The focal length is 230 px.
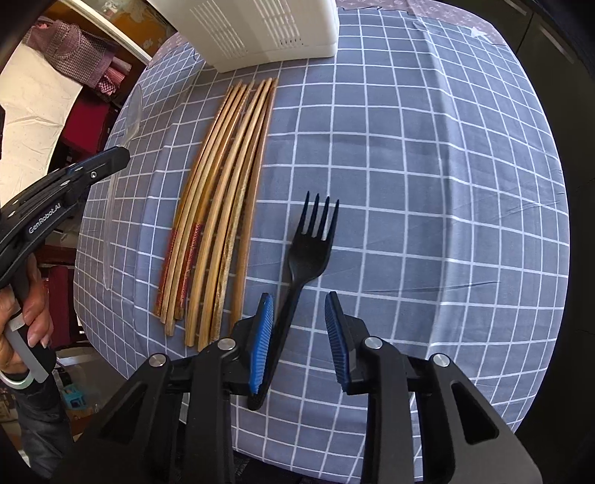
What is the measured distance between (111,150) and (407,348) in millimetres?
253

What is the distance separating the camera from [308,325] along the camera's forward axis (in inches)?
5.60

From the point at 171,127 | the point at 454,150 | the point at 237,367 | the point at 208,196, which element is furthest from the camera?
the point at 171,127

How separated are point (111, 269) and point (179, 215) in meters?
0.14

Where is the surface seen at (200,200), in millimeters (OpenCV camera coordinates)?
(-75, -36, 168)

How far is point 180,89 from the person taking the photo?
0.21 m

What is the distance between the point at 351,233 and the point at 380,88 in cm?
12.2

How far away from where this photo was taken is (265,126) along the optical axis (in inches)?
6.34

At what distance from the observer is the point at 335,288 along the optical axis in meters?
0.14

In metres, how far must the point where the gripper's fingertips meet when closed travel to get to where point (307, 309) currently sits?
0.02

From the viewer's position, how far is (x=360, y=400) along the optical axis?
0.13 metres

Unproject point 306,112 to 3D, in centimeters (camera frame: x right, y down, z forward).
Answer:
(0.9, -10.3, 15.7)

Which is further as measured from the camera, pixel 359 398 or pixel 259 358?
pixel 359 398

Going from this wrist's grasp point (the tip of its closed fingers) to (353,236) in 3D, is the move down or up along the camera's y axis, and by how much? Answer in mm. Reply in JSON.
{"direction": "up", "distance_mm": 42}

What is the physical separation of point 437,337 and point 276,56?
26.6cm

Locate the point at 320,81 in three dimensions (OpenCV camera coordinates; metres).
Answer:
(0.021, -0.139, 0.157)

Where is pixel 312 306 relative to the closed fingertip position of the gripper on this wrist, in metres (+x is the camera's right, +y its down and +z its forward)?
(0.010, 0.002, 0.014)

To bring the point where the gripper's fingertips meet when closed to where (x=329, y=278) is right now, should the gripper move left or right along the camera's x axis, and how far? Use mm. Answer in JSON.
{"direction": "right", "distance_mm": 20}

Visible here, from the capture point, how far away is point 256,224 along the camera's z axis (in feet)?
0.52

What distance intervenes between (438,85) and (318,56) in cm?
11.1

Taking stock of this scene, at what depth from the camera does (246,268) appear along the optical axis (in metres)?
0.16

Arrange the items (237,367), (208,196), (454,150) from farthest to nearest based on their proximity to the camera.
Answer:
(208,196) > (454,150) > (237,367)

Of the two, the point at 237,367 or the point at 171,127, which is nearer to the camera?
the point at 237,367

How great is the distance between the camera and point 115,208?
0.699 feet

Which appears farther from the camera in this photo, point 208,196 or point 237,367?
point 208,196

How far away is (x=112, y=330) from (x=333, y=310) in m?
0.27

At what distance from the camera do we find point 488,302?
4.35 inches
